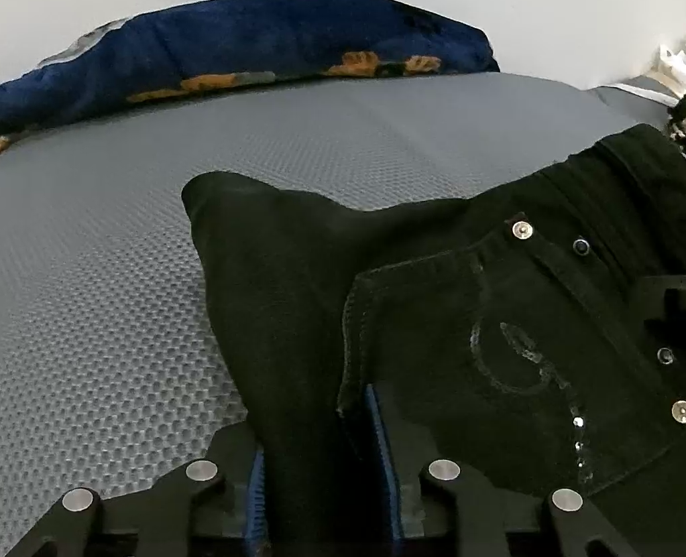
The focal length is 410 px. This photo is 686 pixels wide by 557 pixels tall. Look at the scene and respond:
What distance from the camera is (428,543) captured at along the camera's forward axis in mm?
61

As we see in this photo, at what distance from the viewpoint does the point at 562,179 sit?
0.630ft

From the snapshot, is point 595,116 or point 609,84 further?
point 609,84

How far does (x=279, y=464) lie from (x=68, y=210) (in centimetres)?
28.0

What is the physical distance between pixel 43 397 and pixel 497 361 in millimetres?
210

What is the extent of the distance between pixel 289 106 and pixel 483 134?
0.208 m

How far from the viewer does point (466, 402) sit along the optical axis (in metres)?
0.143

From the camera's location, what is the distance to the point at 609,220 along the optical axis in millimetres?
173

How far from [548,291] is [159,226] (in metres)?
0.237

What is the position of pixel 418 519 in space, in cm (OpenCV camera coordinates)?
(1.4, 4.4, 6.5)

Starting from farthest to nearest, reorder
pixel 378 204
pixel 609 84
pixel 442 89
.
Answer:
pixel 609 84, pixel 442 89, pixel 378 204

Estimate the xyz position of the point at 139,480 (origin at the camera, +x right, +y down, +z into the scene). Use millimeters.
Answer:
(-81, 82, 137)

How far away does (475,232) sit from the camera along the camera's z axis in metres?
0.197

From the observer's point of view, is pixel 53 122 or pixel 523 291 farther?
pixel 53 122

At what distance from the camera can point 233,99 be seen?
0.435 metres

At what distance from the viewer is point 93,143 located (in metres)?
0.356

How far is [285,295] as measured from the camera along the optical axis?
138mm
